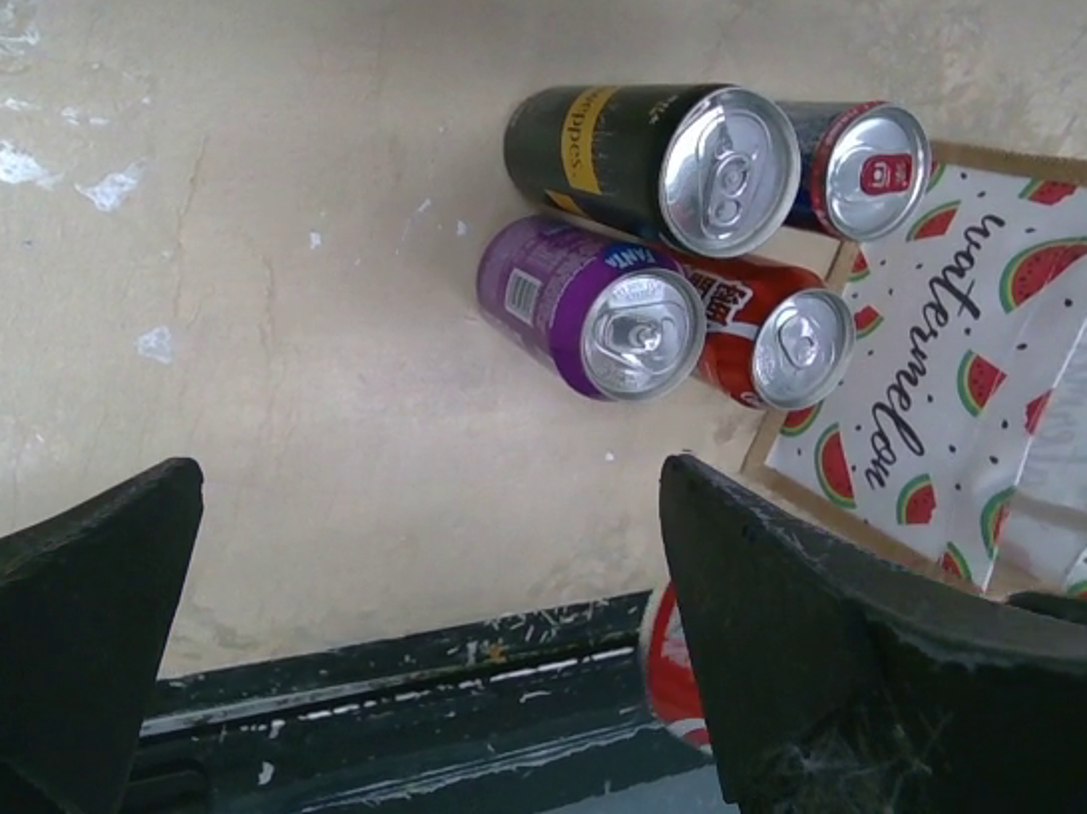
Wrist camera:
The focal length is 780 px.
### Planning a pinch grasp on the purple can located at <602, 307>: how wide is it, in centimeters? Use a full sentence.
Measured across, the purple can located at <602, 307> comes to 5.7 cm.

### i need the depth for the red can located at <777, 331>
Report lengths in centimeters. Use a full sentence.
From the lens, the red can located at <777, 331> is about 31.9 cm away.

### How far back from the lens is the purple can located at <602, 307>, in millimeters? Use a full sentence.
From the lens, the purple can located at <602, 307> is about 289 mm away.

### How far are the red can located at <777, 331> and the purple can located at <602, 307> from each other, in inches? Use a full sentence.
Between the red can located at <777, 331> and the purple can located at <602, 307>, the distance is 3.3 in.

